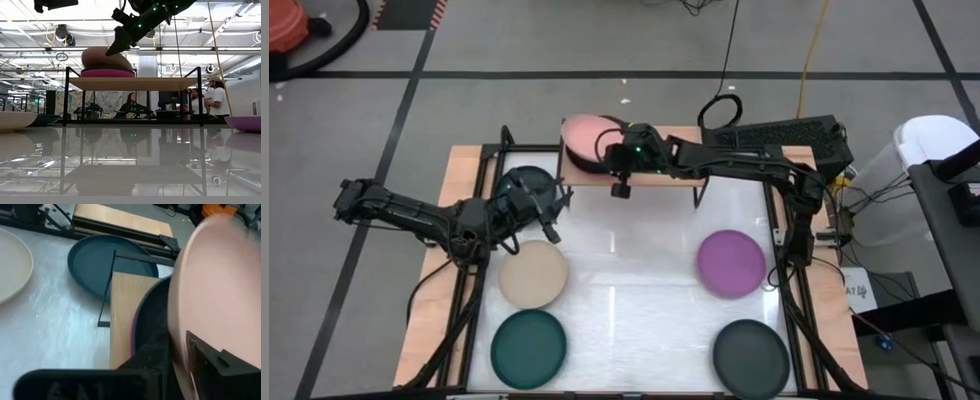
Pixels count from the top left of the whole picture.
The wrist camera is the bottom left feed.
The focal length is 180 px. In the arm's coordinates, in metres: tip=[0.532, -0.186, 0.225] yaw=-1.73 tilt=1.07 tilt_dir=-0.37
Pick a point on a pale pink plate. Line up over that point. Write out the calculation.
Pale pink plate: at (230, 290)
Going straight down, the gripper lands at: (113, 398)
Gap right in the image ~ 0.078 m
Gap up in the image ~ 0.073 m
Image right, in the arm's axes = (cos(yaw), sin(yaw)) = (cos(-1.73), sin(-1.73)) = (-0.159, -0.987)
Image up, in the arm's axes = (-sin(yaw), cos(yaw)) = (0.987, -0.159)
Move = gap right * image right + gap up * image up = 0.078 * (-0.159, -0.987) + 0.073 * (0.987, -0.159) = (0.060, -0.089) m
Target = tip + move = (0.532, -0.186) + (0.060, -0.089) = (0.592, -0.275) m
Length of the move = sqrt(0.060**2 + (-0.089)**2) = 0.107 m
Lined up before the move (within 0.02 m)? 0.107 >= 0.02, so no
